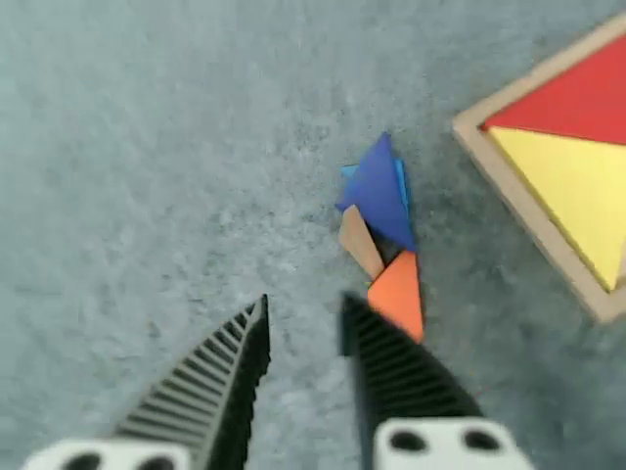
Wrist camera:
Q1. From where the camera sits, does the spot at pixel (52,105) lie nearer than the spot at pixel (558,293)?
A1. no

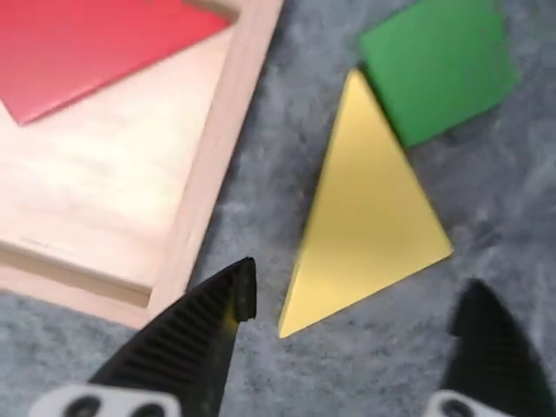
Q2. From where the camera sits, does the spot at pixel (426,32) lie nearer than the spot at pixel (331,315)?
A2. yes

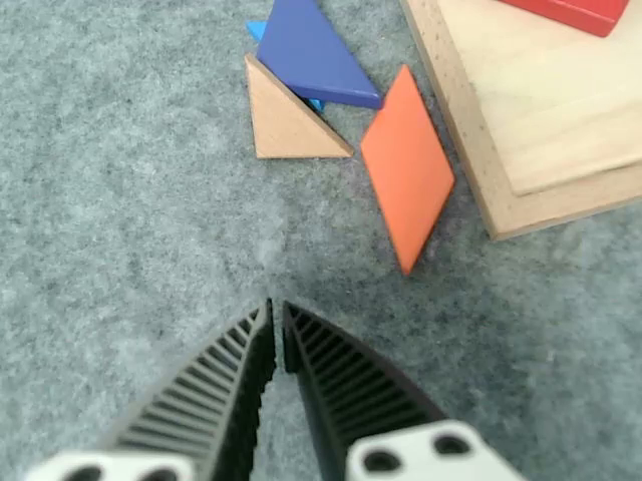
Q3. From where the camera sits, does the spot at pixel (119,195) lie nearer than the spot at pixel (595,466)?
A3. no

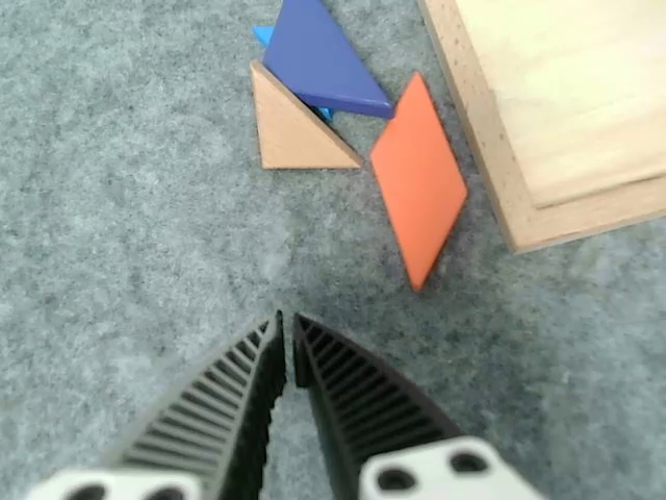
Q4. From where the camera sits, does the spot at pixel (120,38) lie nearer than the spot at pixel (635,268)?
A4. no

